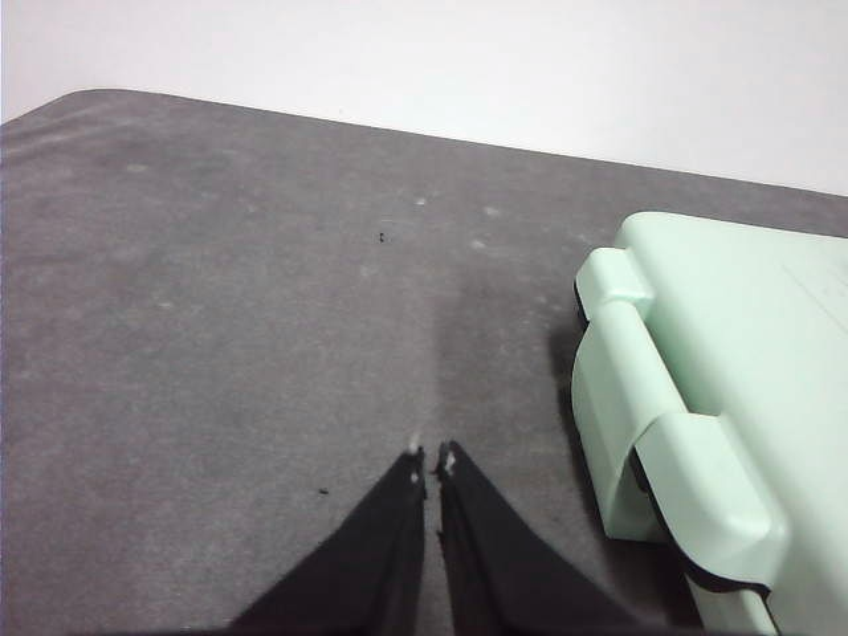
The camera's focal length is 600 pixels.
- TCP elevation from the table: 11.5 cm
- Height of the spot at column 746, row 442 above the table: 8.3 cm
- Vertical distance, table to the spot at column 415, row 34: 10.1 cm
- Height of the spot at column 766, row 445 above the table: 8.6 cm
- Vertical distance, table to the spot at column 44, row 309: 0.0 cm
